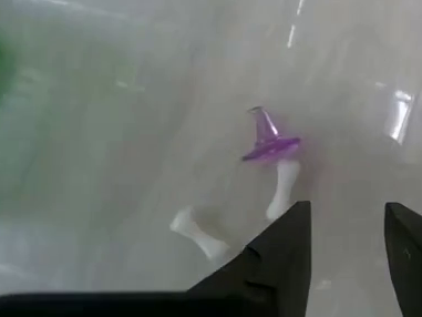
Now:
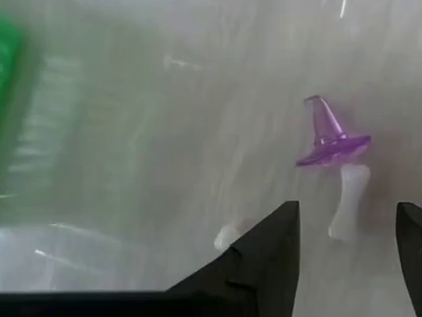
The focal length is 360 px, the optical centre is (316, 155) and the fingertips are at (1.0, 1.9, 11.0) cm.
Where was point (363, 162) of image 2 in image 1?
[295, 158]
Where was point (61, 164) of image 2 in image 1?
[27, 163]
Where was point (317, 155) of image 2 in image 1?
[258, 152]
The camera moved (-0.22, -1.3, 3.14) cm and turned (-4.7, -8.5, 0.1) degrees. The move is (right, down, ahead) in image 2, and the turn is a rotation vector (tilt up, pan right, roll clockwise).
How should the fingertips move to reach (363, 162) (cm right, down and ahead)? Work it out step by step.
In image 1: (295, 158)
Lens distortion: small
With the camera's turn undone = (295, 158) rotated by (4.7, 8.5, -0.1) degrees = (349, 128)
Shift in y = 128 − 162 = -34 px
Pixels from centre = 128 − 155 = -27 px
Depth = (focal length × move down − pixels from centre × move ahead) ÷ shift = (360 × (-1.3) − (-27) × 3.14) ÷ (-34) = (-468 − (-84.78)) ÷ (-34) = -383.22 ÷ (-34) = 11.3 cm
Right of the camera = (x − centre x) × depth ÷ focal length = (363 − 316) × 11.3 ÷ 360 = 1.5 cm
Down from the camera = (y − centre y) × depth ÷ focal length = (162 − 155) × 11.3 ÷ 360 = 0.2 cm
Offset = (right, down, depth) − fingertips = (1.5, 0.2, 11.3) − (1.0, 1.9, 11.0) = (0.5, -1.7, 0.3) cm
Would the fingertips close on that exact spot? maybe
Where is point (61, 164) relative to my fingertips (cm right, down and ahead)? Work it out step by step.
In image 1: (27, 163)
Lens distortion: small
With the camera's turn undone = (27, 163) rotated by (4.7, 8.5, -0.1) degrees = (106, 134)
Shift in x = 106 − 61 = 45 px
Pixels from centre = 106 − 316 = -210 px
Depth = (focal length × move right − pixels from centre × move ahead) ÷ shift = (360 × (-0.22) − (-210) × 3.14) ÷ 45 = (-79.2 − (-659.4)) ÷ 45 = 580.2 ÷ 45 = 12.9 cm
Right of the camera ≈ -9.3 cm
Down from the camera ≈ 0.3 cm
Offset = (right, down, depth) − fingertips = (-9.3, 0.3, 12.9) − (1.0, 1.9, 11.0) = (-10.3, -1.6, 1.9) cm
Would the fingertips close on that exact spot? no
